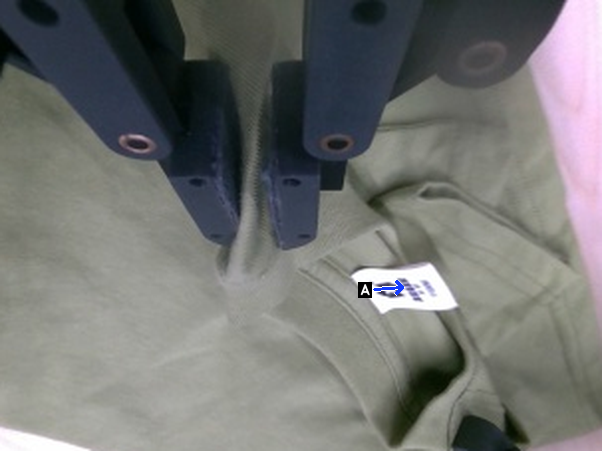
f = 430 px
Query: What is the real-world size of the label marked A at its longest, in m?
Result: about 0.032 meters
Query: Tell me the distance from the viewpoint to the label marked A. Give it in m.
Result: about 0.170 meters
